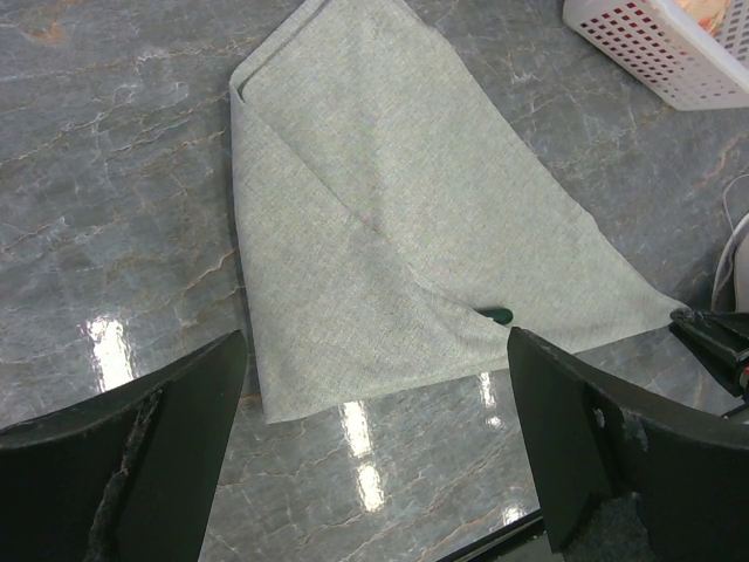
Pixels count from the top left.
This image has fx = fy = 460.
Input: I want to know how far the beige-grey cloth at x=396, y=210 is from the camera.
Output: That's 37.0 cm.
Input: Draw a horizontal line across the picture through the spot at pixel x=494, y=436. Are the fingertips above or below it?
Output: The fingertips appear above the spot at pixel x=494, y=436 in the picture.
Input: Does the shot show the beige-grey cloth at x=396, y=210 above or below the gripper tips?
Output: The beige-grey cloth at x=396, y=210 appears above the gripper tips in the shot.
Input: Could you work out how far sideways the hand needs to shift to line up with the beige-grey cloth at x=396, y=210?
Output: 1.4 cm to the right or so.
